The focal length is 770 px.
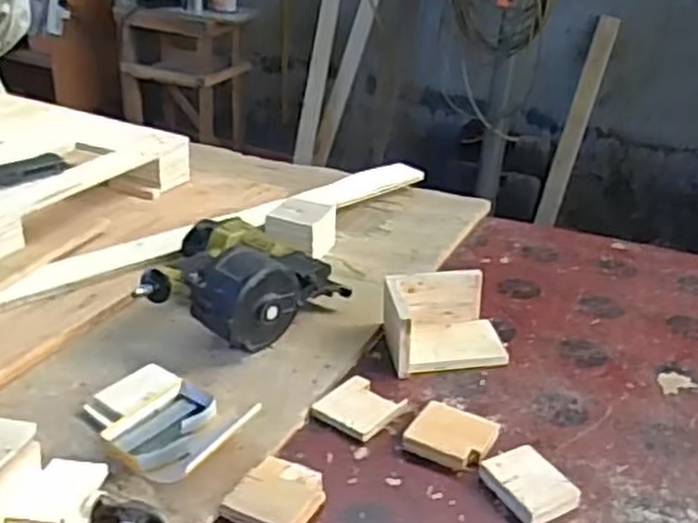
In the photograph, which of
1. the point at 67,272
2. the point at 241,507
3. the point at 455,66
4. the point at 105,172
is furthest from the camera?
the point at 455,66

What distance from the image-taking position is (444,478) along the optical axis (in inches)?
33.17

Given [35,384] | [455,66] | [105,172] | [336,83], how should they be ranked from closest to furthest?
[35,384] → [105,172] → [455,66] → [336,83]

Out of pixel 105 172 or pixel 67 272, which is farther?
pixel 105 172

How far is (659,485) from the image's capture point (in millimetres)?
835

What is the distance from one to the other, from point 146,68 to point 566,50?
4.464ft

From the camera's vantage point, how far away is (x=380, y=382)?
3.262 feet

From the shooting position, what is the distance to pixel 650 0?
2.04m

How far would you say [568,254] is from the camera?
4.242 feet

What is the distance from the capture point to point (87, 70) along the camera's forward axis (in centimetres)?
271.2

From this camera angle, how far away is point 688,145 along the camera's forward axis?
7.179ft

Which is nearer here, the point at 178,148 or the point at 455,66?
the point at 178,148

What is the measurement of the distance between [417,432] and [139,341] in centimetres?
40.1

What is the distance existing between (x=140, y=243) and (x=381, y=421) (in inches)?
20.72

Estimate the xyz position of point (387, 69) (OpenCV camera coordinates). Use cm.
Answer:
(12.5, -62.6, 251.3)

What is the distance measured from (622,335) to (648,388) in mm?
120

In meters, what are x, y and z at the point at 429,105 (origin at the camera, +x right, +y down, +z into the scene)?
(0.257, -0.499, 2.468)

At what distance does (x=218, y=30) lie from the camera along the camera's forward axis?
2534 millimetres

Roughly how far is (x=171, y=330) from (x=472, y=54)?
4.461ft

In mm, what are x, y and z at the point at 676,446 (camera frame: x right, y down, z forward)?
(385, 218, 886)

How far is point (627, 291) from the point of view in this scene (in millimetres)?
1201

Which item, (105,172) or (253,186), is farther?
(253,186)

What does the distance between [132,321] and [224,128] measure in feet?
5.84
